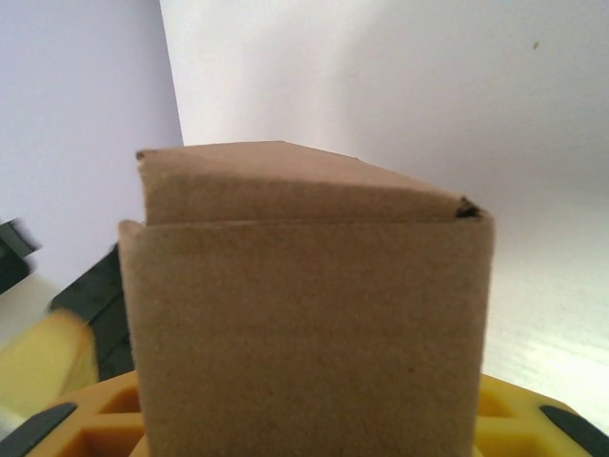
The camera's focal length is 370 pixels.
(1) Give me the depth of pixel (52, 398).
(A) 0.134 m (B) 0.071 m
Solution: A
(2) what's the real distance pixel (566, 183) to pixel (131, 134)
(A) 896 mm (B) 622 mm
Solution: B
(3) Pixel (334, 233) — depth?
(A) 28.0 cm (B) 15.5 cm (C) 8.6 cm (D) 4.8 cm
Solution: D
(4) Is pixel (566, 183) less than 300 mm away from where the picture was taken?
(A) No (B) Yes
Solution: B
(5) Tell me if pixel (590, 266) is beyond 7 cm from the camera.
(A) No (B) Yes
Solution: B
